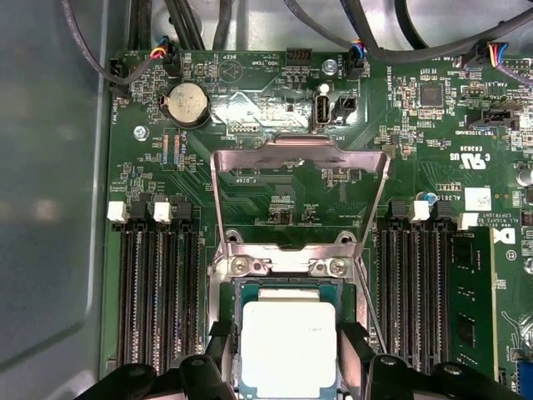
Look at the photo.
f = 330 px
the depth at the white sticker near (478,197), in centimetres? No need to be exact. 16 centimetres.
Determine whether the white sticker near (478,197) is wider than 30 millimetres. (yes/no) No.
